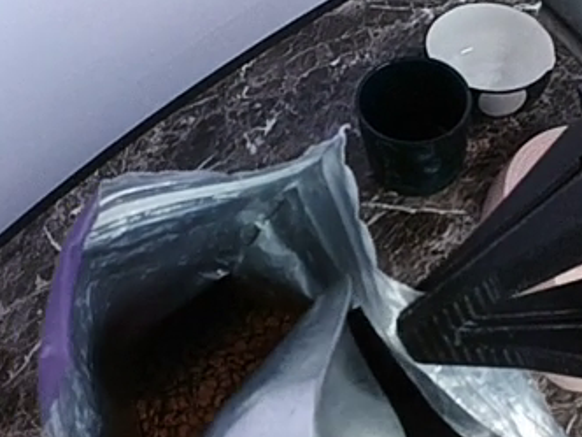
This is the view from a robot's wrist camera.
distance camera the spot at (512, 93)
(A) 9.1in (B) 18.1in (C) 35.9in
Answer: (B) 18.1in
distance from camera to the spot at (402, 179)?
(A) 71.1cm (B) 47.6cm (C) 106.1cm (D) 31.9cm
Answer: (B) 47.6cm
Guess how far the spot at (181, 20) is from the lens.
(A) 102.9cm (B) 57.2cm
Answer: (B) 57.2cm
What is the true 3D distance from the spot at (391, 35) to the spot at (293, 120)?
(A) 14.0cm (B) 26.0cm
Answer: (A) 14.0cm
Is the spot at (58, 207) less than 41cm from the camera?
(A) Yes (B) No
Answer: (B) No
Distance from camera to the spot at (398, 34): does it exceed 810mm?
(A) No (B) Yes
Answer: (A) No
